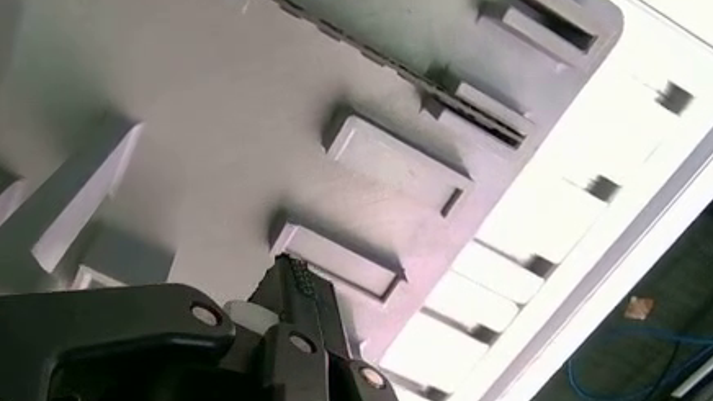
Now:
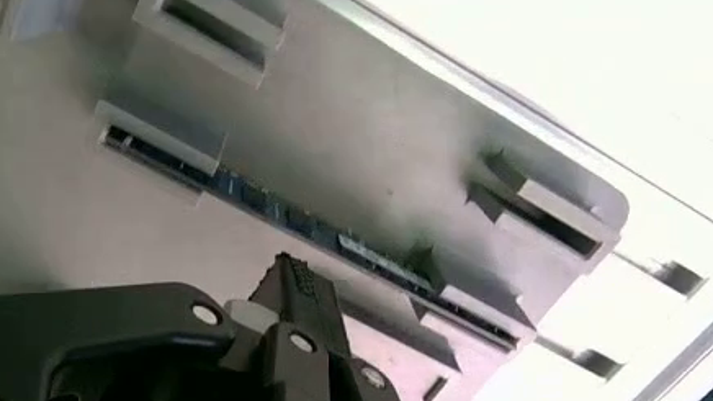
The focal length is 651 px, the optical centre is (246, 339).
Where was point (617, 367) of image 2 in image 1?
[617, 189]
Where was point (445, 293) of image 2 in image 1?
[459, 91]
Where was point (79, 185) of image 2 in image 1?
[136, 10]
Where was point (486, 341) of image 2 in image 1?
[496, 138]
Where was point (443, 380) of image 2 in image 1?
[459, 191]
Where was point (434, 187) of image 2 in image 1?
[448, 4]
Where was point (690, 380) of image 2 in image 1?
[683, 202]
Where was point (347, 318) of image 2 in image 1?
[372, 129]
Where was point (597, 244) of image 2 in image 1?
[593, 38]
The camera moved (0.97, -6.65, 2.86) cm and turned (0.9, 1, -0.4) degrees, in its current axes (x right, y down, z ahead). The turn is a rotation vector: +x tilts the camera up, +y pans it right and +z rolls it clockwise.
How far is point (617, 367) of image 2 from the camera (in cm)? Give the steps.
In image 1: (617, 189)
Lens distortion: small
With the camera's turn undone = (617, 189) rotated by (-0.9, -1, 0.4) degrees = (602, 204)
Disparity in y = 204 - 367 = -163 px
Pixels from centre = 204 - 339 = -135 px
Depth = (focal length * move down - pixels from centre * move ahead) / disparity = (651 * (-6.65) - (-135) * 2.86) / (-163) = (-4329.15 - (-386.1)) / (-163) = -3943.05 / (-163) = 24.2 cm
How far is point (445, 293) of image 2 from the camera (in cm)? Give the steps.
In image 1: (459, 91)
Lens distortion: small
With the camera's turn undone = (459, 91) rotated by (-0.9, -1, 0.4) degrees = (447, 105)
Disparity in y = 105 - 293 = -188 px
Pixels from centre = 105 - 339 = -234 px
Depth = (focal length * move down - pixels from centre * move ahead) / disparity = (651 * (-6.65) - (-234) * 2.86) / (-188) = (-4329.15 - (-669.24)) / (-188) = -3659.91 / (-188) = 19.5 cm
